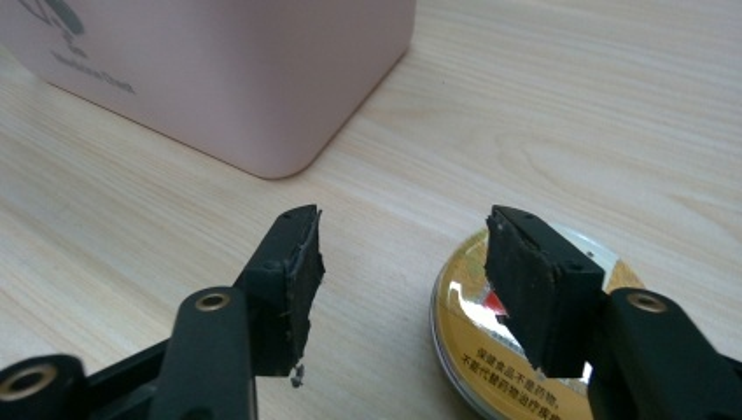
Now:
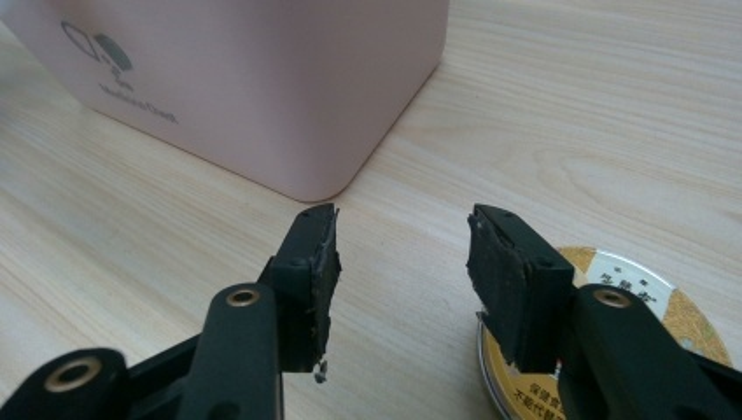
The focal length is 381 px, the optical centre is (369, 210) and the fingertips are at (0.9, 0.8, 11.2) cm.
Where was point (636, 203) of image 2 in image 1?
[590, 186]
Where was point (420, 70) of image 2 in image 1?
[388, 57]
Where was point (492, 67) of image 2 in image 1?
[459, 55]
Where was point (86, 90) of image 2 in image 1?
[37, 58]
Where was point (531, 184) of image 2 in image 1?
[491, 166]
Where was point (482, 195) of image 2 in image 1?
[444, 175]
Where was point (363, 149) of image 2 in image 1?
[326, 127]
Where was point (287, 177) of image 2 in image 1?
[249, 155]
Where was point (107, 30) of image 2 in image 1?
out of view
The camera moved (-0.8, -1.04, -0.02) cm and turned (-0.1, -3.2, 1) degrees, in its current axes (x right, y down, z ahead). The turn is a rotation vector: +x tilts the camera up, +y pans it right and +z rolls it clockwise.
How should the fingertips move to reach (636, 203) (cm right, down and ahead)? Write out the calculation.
Match in image 1: (590, 186)
Lens distortion: small
Without the rotation = (590, 186) rotated by (0.1, 3.2, -1) degrees = (619, 180)
Shift in y = 180 − 203 = -23 px
Pixels from centre = 180 − 210 = -30 px
Depth = (focal length × move down − pixels from centre × move ahead) ÷ shift = (381 × (-1.04) − (-30) × (-0.02)) ÷ (-23) = (-396.24 − 0.6) ÷ (-23) = -396.84 ÷ (-23) = 17.3 cm
Right of the camera = (x − centre x) × depth ÷ focal length = (636 − 369) × 17.3 ÷ 381 = 12.1 cm
Down from the camera = (y − centre y) × depth ÷ focal length = (203 − 210) × 17.3 ÷ 381 = -0.3 cm
From the fingertips = (right, down, depth) − fingertips = (12.1, -0.3, 17.3) − (0.9, 0.8, 11.2) = (11.2, -1.1, 6.1) cm
Would the fingertips close on that exact spot? no
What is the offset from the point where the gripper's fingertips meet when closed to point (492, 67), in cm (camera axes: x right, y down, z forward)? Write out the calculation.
Match in image 1: (459, 55)
Lens distortion: small
Without the rotation = (459, 55) rotated by (0.1, 3.2, -1) degrees = (479, 50)
Shift in y = 50 − 67 = -17 px
Pixels from centre = 50 − 210 = -160 px
Depth = (focal length × move down − pixels from centre × move ahead) ÷ shift = (381 × (-1.04) − (-160) × (-0.02)) ÷ (-17) = (-396.24 − 3.2) ÷ (-17) = -399.44 ÷ (-17) = 23.5 cm
Right of the camera = (x − centre x) × depth ÷ focal length = (492 − 369) × 23.5 ÷ 381 = 7.6 cm
Down from the camera = (y − centre y) × depth ÷ focal length = (67 − 210) × 23.5 ÷ 381 = -8.8 cm
From the fingertips = (right, down, depth) − fingertips = (7.6, -8.8, 23.5) − (0.9, 0.8, 11.2) = (6.7, -9.6, 12.3) cm
Would the fingertips close on that exact spot? no
